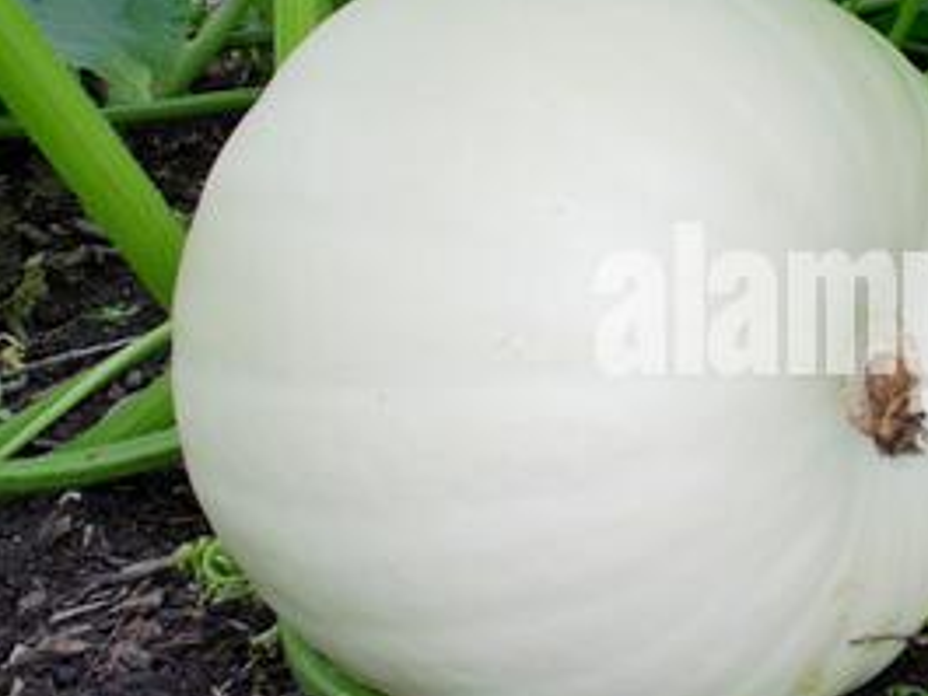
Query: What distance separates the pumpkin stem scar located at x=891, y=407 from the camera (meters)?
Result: 0.857 m
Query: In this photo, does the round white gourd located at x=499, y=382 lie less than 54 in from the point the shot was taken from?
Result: yes
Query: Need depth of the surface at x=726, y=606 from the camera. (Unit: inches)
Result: 33.2 in
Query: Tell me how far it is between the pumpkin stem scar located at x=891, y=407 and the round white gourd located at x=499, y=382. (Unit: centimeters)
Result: 11.9 cm
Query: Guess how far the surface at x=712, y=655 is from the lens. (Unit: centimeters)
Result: 84.9 cm
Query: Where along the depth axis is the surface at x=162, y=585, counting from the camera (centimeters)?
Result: 97.6 cm
